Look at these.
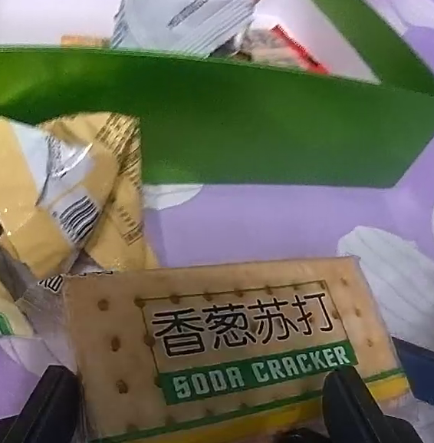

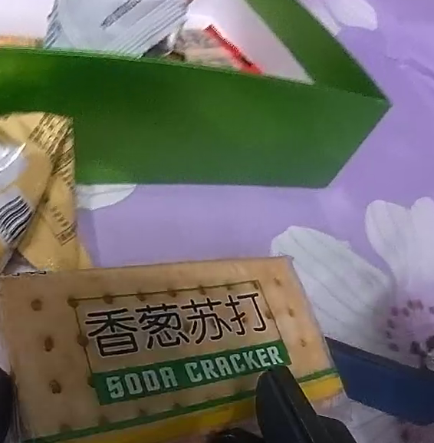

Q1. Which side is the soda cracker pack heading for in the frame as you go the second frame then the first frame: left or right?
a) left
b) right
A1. b

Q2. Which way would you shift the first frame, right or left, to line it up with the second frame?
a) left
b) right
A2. a

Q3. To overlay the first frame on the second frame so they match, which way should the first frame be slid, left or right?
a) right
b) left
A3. b

